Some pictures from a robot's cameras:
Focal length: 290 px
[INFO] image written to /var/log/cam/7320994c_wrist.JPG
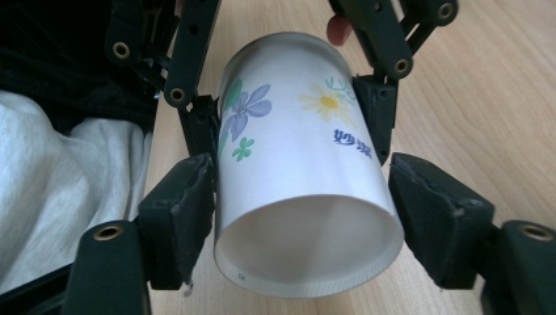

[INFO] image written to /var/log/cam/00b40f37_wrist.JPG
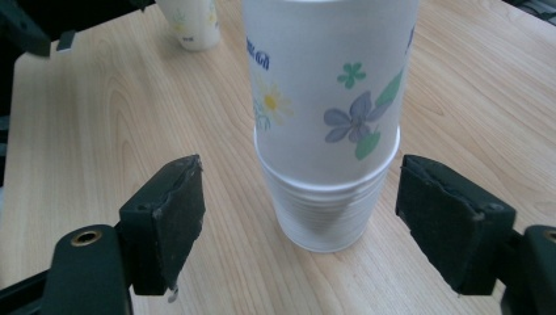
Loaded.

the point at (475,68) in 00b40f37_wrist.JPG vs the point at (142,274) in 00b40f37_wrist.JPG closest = The point at (142,274) in 00b40f37_wrist.JPG
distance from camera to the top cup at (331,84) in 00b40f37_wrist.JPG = 0.087 m
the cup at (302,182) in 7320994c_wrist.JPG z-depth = 0.062 m
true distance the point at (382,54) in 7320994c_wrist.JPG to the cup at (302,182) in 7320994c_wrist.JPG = 0.069 m
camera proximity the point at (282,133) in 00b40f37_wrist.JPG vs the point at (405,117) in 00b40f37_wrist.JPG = The point at (282,133) in 00b40f37_wrist.JPG
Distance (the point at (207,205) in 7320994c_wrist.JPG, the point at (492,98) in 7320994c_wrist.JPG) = 0.239 m
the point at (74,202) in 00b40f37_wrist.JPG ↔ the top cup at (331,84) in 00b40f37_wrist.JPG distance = 0.279 m
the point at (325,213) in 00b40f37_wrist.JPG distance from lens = 0.149 m
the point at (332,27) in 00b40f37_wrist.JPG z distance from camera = 0.074 m
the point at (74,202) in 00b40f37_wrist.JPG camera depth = 0.264 m
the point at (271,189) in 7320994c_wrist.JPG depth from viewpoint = 0.063 m
